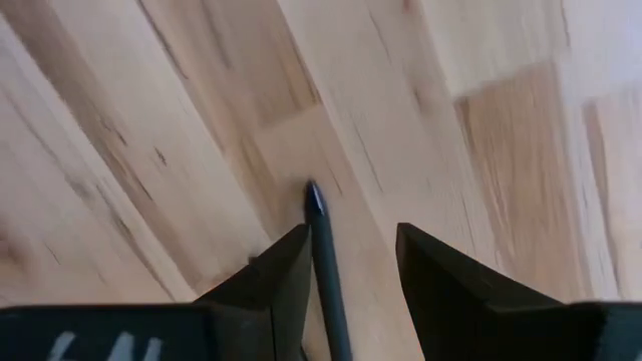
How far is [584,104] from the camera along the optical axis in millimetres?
125

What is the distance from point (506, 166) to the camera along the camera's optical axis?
131 mm

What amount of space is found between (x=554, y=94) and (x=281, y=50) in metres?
0.10

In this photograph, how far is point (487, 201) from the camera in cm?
13.6

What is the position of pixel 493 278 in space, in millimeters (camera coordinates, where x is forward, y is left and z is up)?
(69, -36, -21)

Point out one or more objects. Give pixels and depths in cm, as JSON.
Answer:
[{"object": "thin dark pen", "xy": [323, 255], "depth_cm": 13.8}, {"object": "pale wooden table", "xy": [150, 119], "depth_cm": 12.3}]

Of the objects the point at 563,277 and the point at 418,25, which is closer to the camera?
the point at 418,25

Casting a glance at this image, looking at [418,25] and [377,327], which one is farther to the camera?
[377,327]

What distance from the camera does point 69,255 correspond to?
0.14m

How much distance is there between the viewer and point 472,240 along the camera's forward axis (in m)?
0.14

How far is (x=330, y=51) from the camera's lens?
0.12 metres

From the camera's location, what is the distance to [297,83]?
0.394ft

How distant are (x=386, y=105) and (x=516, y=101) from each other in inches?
1.97

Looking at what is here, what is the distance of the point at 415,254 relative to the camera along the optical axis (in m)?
0.09

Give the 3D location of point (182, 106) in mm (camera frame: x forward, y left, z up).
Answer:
(122, 54, 28)

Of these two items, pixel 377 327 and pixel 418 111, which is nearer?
pixel 418 111

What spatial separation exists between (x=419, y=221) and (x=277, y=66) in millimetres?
85
